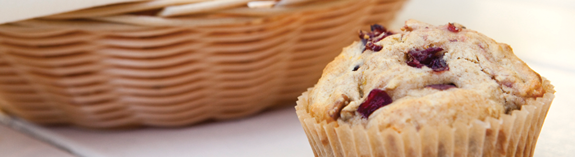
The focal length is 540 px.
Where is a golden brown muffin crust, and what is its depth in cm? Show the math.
Pixel: (411, 83)
Opposite edges: (311, 90), (535, 73)
Apparent size = √((535 - 311)² + (90 - 73)²) = 225 px
True size ≈ 6.7 cm
Distance = focal length × true size / apparent size = 540 × 6.7 / 225 = 16.1 cm
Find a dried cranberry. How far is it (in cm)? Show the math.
Pixel: (427, 58)
Opposite edges: (407, 56), (447, 63)
Apparent size = √((447 - 407)² + (63 - 56)²) = 41 px
True size ≈ 1.2 cm
Distance = focal length × true size / apparent size = 540 × 1.2 / 41 = 15.8 cm
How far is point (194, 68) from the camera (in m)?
0.220
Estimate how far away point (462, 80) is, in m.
0.157
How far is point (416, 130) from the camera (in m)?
0.146
